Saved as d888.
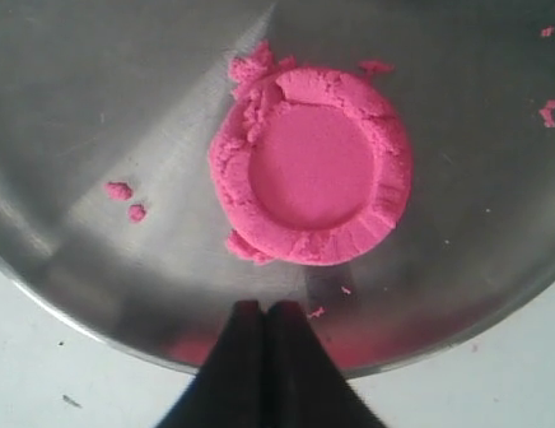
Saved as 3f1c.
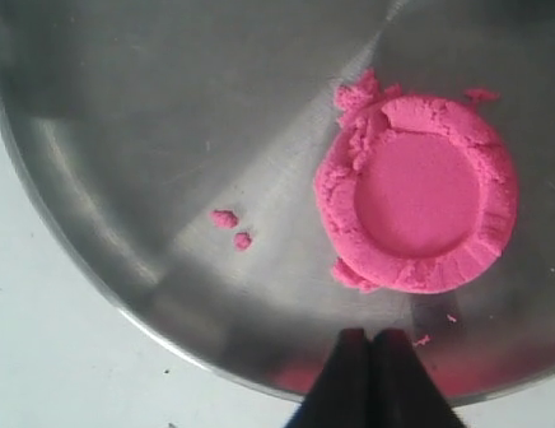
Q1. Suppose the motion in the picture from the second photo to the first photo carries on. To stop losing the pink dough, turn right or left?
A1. Left.

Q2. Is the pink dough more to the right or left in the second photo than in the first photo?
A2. Right.

